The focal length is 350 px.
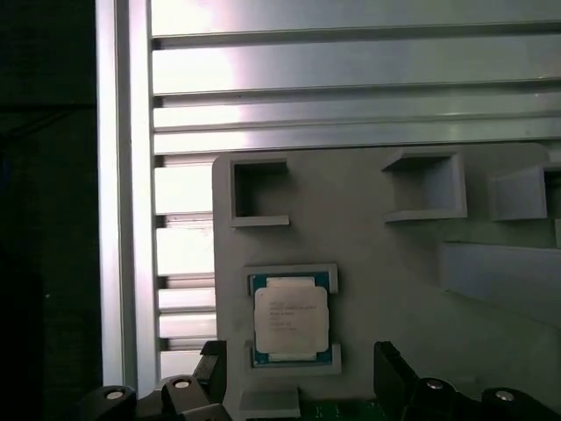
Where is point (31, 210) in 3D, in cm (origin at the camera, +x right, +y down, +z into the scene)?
(-77.6, -1.3, 107.8)

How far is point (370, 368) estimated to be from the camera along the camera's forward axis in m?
0.22

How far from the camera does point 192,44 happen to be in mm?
236

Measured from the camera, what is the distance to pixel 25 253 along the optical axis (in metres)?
1.07

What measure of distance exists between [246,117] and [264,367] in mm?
158

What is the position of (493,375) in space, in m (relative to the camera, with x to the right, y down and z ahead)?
(0.135, 0.102, 0.216)

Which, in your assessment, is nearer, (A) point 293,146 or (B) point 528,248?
(B) point 528,248

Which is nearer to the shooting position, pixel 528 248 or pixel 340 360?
pixel 528 248

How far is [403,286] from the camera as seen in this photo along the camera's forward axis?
0.22 m

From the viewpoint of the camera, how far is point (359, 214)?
0.22 meters

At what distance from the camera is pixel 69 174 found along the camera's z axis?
108.5 cm

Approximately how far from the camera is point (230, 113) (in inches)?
9.14

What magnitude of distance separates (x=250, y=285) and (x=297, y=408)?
73 millimetres

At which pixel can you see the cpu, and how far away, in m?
[290, 317], 0.203 m

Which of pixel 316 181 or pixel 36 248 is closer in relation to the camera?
pixel 316 181

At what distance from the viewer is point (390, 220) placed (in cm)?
20.6

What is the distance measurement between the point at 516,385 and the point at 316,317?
0.450 feet

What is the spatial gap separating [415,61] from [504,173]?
9.3 centimetres
